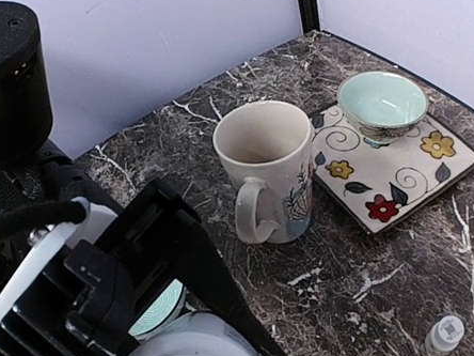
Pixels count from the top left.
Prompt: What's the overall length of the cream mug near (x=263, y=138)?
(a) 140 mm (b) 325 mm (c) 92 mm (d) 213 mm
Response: a

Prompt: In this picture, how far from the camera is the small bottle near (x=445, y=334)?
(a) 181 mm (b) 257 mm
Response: b

